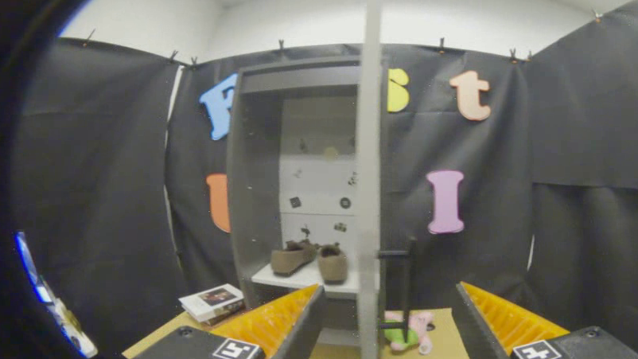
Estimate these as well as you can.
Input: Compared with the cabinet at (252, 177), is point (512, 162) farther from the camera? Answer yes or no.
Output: Yes
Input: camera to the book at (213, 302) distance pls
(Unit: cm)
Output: 82.4 cm
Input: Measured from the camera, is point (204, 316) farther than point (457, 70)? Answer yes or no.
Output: No
